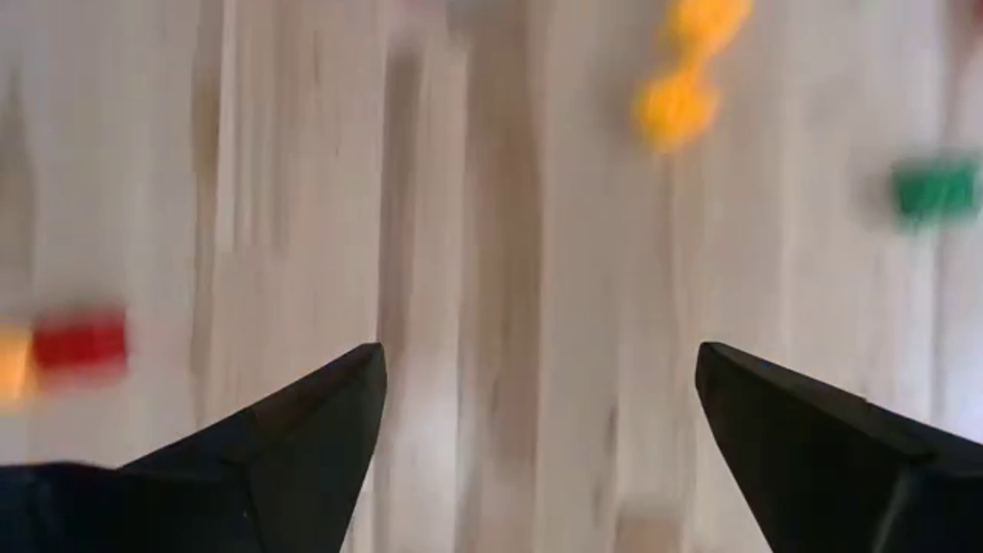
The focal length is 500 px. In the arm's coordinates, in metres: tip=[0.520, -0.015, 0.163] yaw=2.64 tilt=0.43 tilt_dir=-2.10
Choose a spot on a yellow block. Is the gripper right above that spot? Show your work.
Yellow block: pixel (682, 76)
Where the gripper would land: (516, 331)
Error right in the picture ~ 0.086 m
Error up in the picture ~ 0.134 m
Picture right, in the arm's axes = (cos(yaw), sin(yaw)) = (cos(2.64), sin(2.64)) = (-0.877, 0.481)
Picture up, in the arm's axes = (-sin(yaw), cos(yaw)) = (-0.481, -0.877)
Move = error right * picture right + error up * picture up = 0.086 * (-0.877, 0.481) + 0.134 * (-0.481, -0.877) = (-0.140, -0.076) m
Target = tip + move = (0.520, -0.015) + (-0.140, -0.076) = (0.380, -0.091) m
Distance to move = sqrt((-0.140)**2 + (-0.076)**2) = 0.159 m
Lined up (within 0.02 m)? 0.159 >= 0.02, so no
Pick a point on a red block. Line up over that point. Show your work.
Red block: pixel (79, 341)
Where the gripper would land: (516, 331)
Error right in the picture ~ -0.222 m
Error up in the picture ~ -0.005 m
Picture right, in the arm's axes = (cos(yaw), sin(yaw)) = (cos(2.64), sin(2.64)) = (-0.877, 0.481)
Picture up, in the arm's axes = (-sin(yaw), cos(yaw)) = (-0.481, -0.877)
Move = error right * picture right + error up * picture up = -0.222 * (-0.877, 0.481) + (-0.005) * (-0.481, -0.877) = (0.197, -0.102) m
Target = tip + move = (0.520, -0.015) + (0.197, -0.102) = (0.717, -0.117) m
Distance to move = sqrt(0.197**2 + (-0.102)**2) = 0.222 m
Lined up before the move (within 0.02 m)? 0.222 >= 0.02, so no
